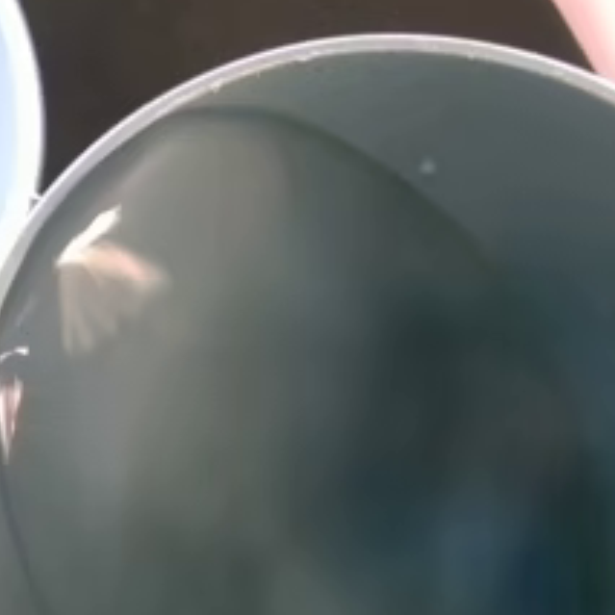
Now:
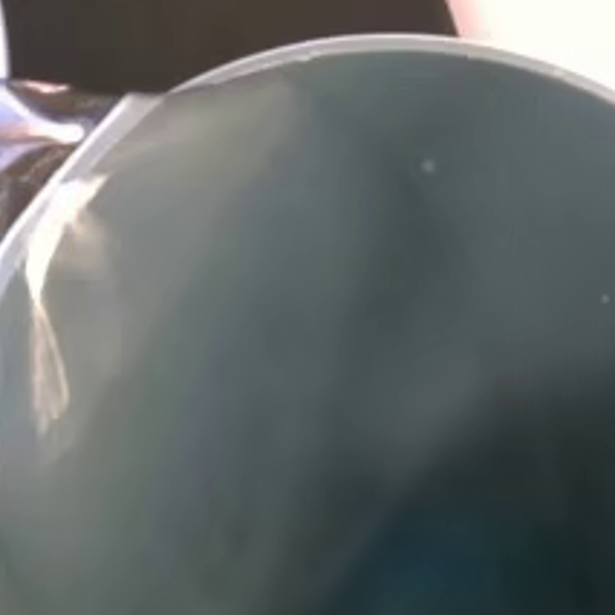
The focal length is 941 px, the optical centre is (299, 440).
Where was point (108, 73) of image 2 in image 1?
hidden
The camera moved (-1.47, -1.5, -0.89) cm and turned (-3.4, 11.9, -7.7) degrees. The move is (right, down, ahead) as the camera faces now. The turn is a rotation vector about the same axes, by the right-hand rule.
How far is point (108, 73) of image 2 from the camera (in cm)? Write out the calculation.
Same point in image 1: hidden, so can't triangulate
Estimated depth ≈ 25.8 cm
